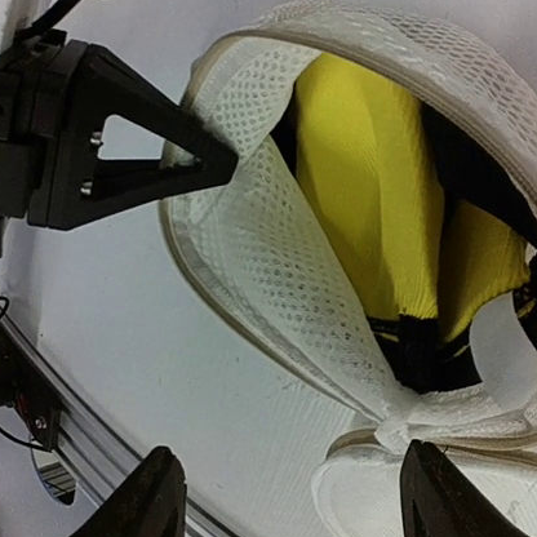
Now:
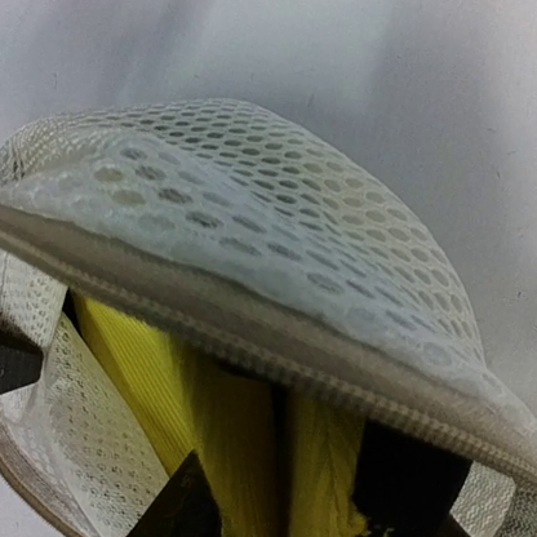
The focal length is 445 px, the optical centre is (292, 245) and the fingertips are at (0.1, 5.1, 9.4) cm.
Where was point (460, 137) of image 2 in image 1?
out of view
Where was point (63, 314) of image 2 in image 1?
[274, 132]
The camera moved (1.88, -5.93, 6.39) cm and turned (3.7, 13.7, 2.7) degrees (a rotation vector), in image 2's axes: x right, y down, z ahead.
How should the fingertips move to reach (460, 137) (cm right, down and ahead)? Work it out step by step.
Same point in image 1: out of view, so can't triangulate
Depth: about 15.9 cm
Right of the camera: about 6.4 cm
Down from the camera: about -4.1 cm
Offset = (right, down, depth) - fingertips = (6.4, -4.1, 15.9) - (0.1, 5.1, 9.4) = (6.3, -9.2, 6.5) cm
Between the fingers? no
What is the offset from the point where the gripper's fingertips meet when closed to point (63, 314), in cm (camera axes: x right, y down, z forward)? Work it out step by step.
Same point in image 1: (274, 132)
Lens distortion: noticeable, but triangulation still works here
With the camera's turn undone = (274, 132) rotated by (-3.7, -13.7, -2.7) degrees = (160, 162)
Shift in y = 162 - 314 = -152 px
Pixels from centre = 162 - 245 = -83 px
Depth = (focal length * move down - pixels from centre * move ahead) / shift = (445 * (-5.93) - (-83) * 6.39) / (-152) = (-2638.85 - (-530.37)) / (-152) = -2108.48 / (-152) = 13.9 cm
Right of the camera: about -7.9 cm
Down from the camera: about 2.4 cm
Offset = (right, down, depth) - fingertips = (-7.9, 2.4, 13.9) - (0.1, 5.1, 9.4) = (-8.0, -2.7, 4.5) cm
Between the fingers? no
